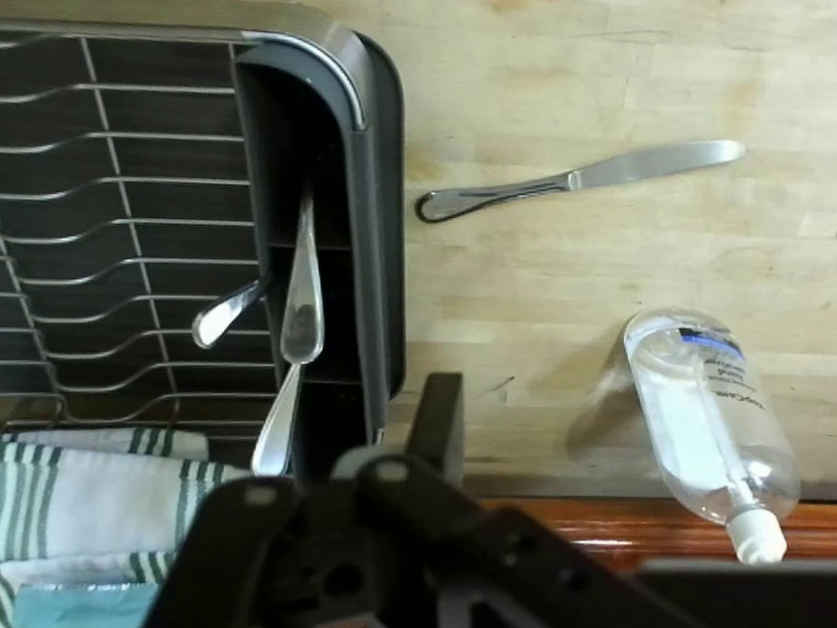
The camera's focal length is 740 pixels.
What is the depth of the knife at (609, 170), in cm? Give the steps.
Real size ≈ 24.8 cm
Endpoints: (416, 210), (741, 144)
Apparent size = √((741 − 416)² + (210 − 144)²) = 332 px
Distance = focal length × real size / apparent size = 740 × 24.8 / 332 = 55.3 cm
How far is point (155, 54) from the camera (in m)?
0.449
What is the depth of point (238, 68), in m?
0.355
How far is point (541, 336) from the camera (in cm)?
63.6
